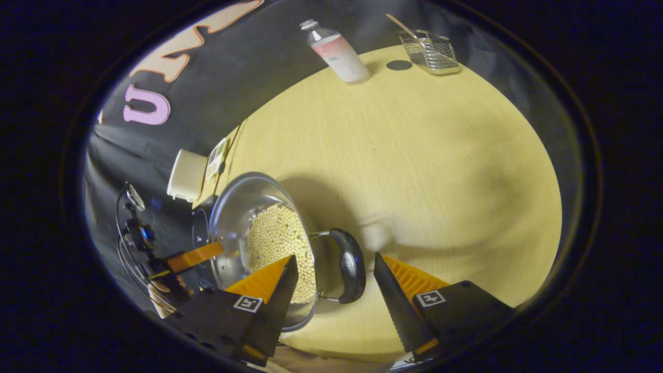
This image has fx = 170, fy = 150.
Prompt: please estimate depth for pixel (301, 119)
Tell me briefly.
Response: Estimated at 31.8 cm.

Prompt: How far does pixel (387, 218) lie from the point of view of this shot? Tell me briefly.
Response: Approximately 18.2 cm.

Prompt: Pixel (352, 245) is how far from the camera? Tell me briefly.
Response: Roughly 13.4 cm from the viewpoint.

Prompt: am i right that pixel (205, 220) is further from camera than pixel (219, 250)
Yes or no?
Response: Yes.

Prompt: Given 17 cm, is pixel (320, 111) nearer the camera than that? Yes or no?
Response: No.

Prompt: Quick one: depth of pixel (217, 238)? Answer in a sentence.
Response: Its depth is about 27.2 cm.

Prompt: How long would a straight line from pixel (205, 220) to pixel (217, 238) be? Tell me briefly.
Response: About 13.0 cm apart.

